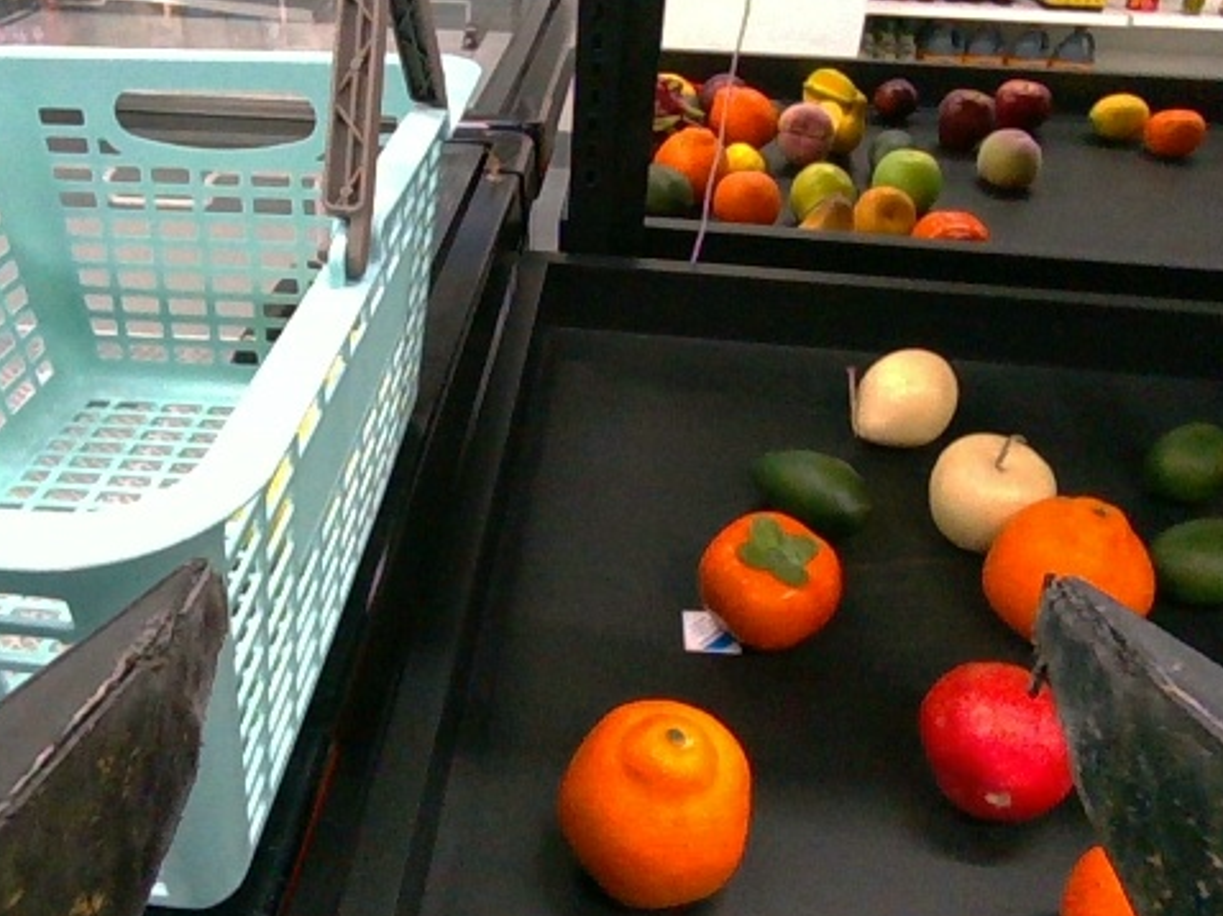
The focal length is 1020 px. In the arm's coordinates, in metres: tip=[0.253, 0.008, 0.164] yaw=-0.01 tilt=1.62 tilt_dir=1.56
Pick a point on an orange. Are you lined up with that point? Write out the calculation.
Orange: at (656, 802)
Going straight down, the gripper lands: below the picture
Gap right in the picture ≈ 0.055 m
Gap up in the picture ≈ 0.239 m
Picture right, in the arm's axes = (cos(yaw), sin(yaw)) = (cos(-0.01), sin(-0.01)) = (1.000, -0.010)
Picture up, in the arm's axes = (-sin(yaw), cos(yaw)) = (0.010, 1.000)
Move = gap right · picture right + gap up · picture up = 0.055 · (1.000, -0.010) + 0.239 · (0.010, 1.000) = (0.057, 0.238) m
Goal = tip + move = (0.253, 0.008) + (0.057, 0.238) = (0.310, 0.246) m
Distance to move = √(0.057² + 0.238²) = 0.245 m
Lined up (within 0.02 m)? 0.245 ≥ 0.02, so no
